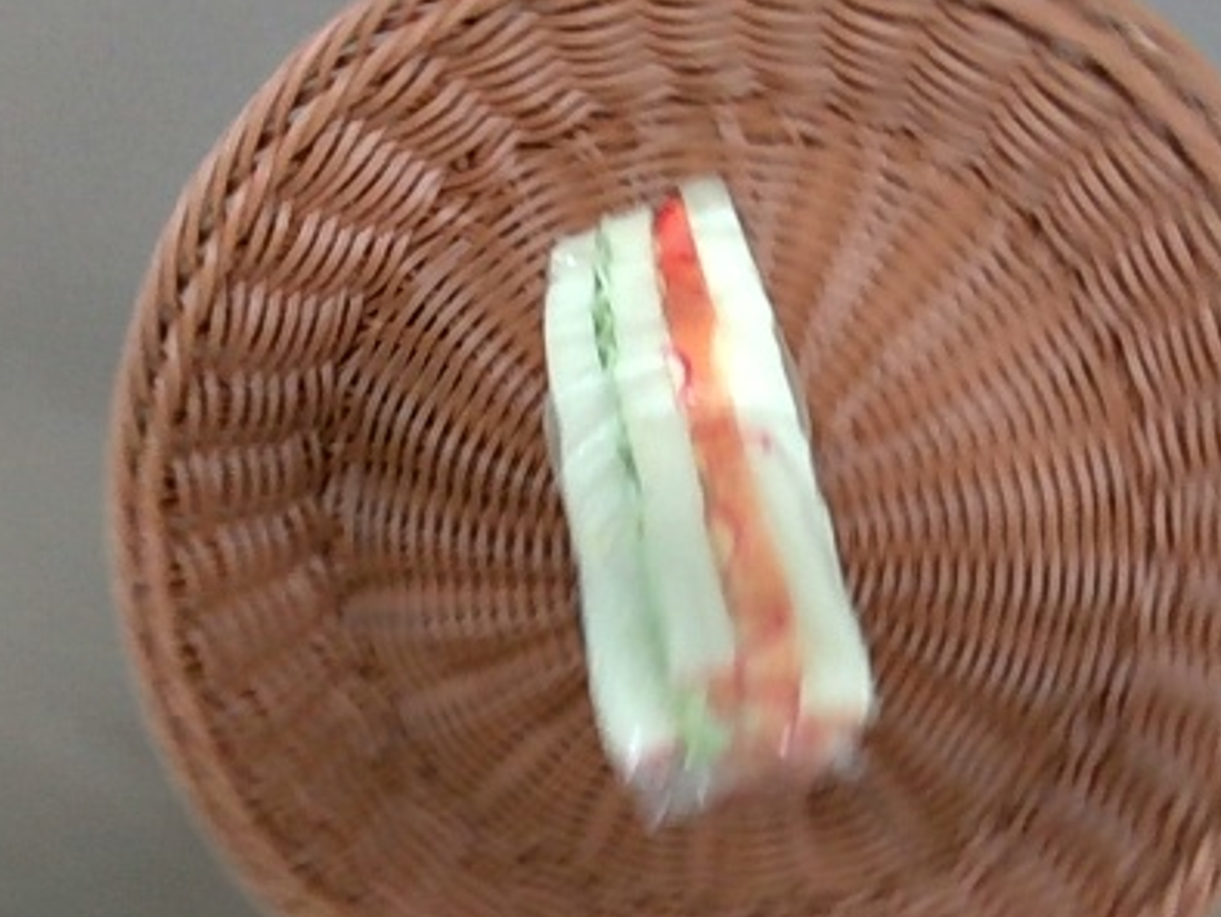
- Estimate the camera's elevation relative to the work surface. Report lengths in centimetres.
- 32.6 centimetres
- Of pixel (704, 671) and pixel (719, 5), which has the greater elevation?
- pixel (704, 671)
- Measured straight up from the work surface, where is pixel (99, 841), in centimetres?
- 0.0 centimetres
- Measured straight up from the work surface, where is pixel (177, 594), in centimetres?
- 5.2 centimetres
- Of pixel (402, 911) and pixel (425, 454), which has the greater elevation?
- pixel (402, 911)
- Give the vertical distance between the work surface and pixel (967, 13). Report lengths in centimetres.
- 4.7 centimetres
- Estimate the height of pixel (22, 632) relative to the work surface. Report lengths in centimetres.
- 0.0 centimetres
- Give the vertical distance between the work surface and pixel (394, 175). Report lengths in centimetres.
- 2.9 centimetres
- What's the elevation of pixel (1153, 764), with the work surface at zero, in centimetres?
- 3.4 centimetres
